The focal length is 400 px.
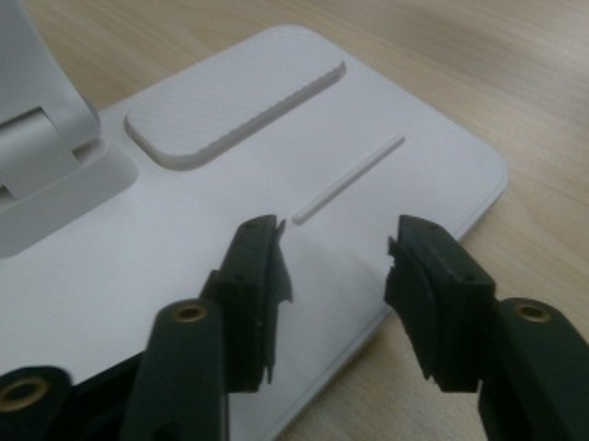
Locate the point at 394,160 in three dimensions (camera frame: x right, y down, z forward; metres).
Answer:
(0.035, -0.021, 0.140)

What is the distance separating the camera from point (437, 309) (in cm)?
7.0

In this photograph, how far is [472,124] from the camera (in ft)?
0.578

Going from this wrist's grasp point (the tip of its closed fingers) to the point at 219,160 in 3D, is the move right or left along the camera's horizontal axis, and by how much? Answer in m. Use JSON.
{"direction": "left", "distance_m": 0.036}

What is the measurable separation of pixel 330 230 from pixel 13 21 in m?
0.095

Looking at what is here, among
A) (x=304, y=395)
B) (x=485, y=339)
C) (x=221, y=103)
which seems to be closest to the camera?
(x=485, y=339)

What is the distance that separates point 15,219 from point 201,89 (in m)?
0.076

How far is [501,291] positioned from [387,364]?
0.047m

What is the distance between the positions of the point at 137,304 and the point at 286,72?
0.103m

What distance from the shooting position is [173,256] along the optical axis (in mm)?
115

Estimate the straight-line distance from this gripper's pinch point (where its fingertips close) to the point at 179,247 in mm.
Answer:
44

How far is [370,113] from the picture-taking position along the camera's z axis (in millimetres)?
152

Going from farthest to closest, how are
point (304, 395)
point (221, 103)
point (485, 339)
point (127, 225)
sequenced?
point (221, 103), point (127, 225), point (304, 395), point (485, 339)

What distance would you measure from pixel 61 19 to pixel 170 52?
68mm

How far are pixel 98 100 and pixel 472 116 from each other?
6.57 inches

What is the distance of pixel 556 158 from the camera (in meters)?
0.165

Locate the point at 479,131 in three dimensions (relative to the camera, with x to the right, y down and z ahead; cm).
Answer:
(8.1, -3.9, 17.3)

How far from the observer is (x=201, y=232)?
0.119 meters

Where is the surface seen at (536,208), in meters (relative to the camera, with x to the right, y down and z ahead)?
(0.092, -0.005, 0.149)

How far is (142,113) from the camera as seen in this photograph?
0.465 feet

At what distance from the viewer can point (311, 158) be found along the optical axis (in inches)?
5.42

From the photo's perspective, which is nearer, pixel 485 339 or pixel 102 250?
pixel 485 339

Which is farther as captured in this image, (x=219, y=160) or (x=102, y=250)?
(x=219, y=160)

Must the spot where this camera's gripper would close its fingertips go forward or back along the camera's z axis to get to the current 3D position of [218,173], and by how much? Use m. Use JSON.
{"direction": "forward", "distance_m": 0.020}

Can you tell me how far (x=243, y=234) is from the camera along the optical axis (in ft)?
0.280

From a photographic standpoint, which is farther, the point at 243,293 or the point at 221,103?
the point at 221,103

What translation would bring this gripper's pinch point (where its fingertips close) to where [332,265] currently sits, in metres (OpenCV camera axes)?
(0.000, 0.007, 0.004)
